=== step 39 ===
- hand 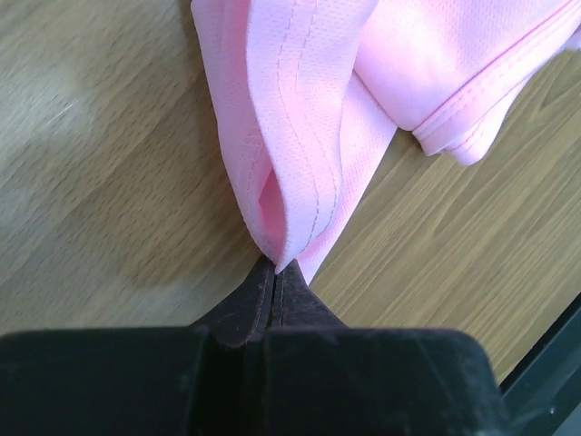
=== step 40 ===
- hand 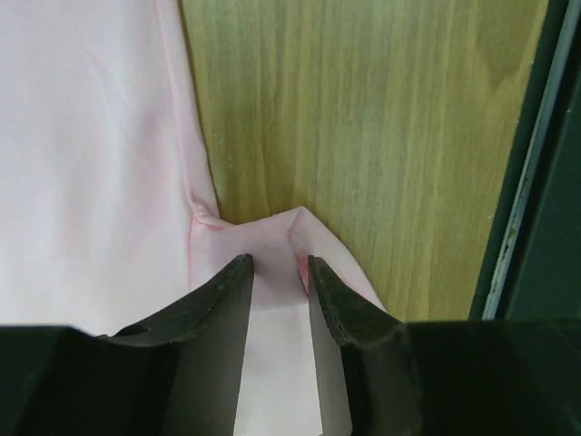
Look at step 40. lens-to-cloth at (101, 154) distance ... 158 millimetres
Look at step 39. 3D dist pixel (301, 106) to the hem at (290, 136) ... 9 millimetres
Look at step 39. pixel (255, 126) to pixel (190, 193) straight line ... 57 millimetres
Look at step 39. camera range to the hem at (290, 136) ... 101 millimetres
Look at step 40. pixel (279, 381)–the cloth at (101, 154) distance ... 157 millimetres
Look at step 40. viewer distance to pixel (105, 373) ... 40 millimetres
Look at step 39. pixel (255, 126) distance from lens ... 98 millimetres
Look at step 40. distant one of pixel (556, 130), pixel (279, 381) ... Pixel (279, 381)
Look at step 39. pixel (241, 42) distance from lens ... 90 millimetres
